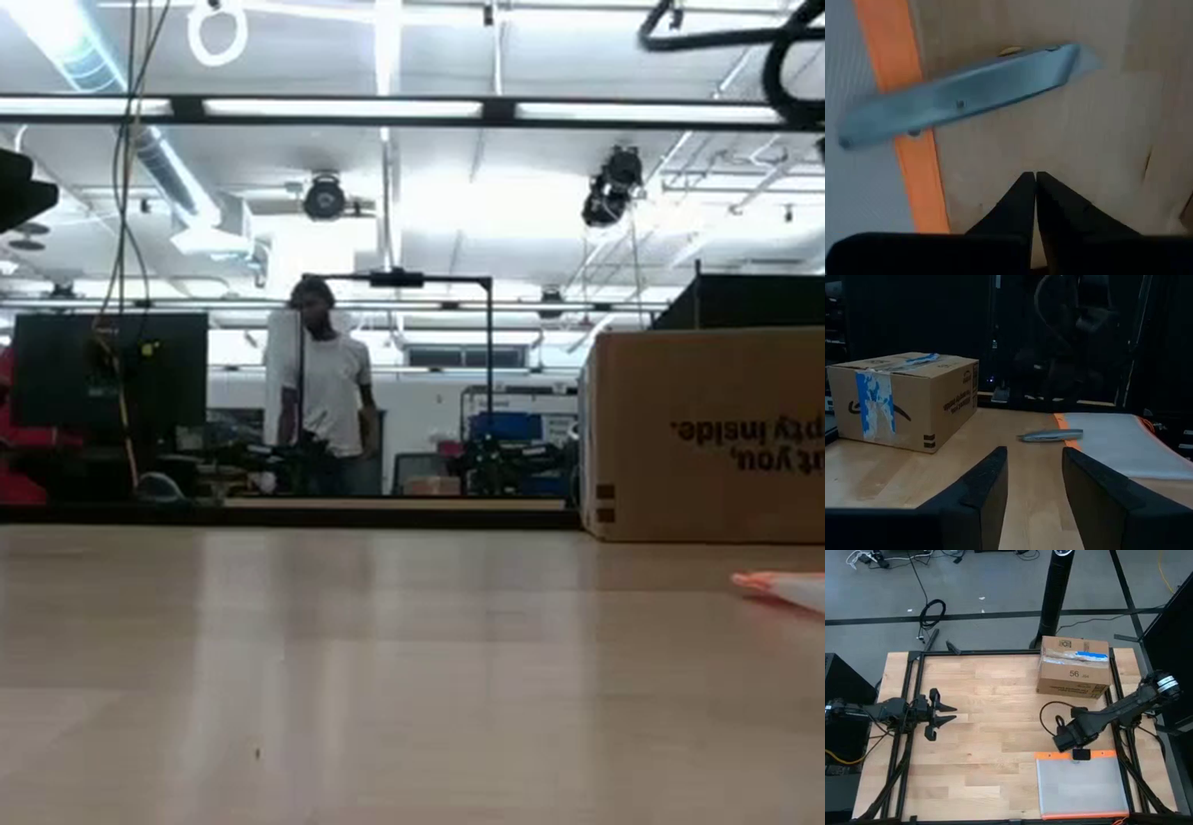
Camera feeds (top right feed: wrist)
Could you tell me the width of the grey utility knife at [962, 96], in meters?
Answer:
0.028m.
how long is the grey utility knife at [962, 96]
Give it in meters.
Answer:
0.161m.
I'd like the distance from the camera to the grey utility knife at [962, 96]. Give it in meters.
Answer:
0.149m.
